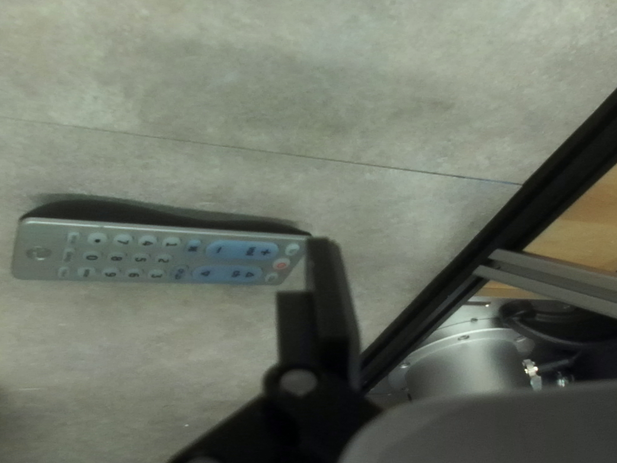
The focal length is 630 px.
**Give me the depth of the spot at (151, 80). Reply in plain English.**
Around 26.6cm.

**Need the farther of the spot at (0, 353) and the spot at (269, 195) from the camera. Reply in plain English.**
The spot at (0, 353).

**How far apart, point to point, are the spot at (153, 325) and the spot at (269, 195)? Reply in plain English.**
It's about 14.9cm.

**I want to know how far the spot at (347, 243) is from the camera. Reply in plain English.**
It's roughly 39.2cm from the lens.

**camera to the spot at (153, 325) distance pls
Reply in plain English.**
43.2cm from the camera.

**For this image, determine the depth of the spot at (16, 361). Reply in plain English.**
Its depth is about 43.8cm.

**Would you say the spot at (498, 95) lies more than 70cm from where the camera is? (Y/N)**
N

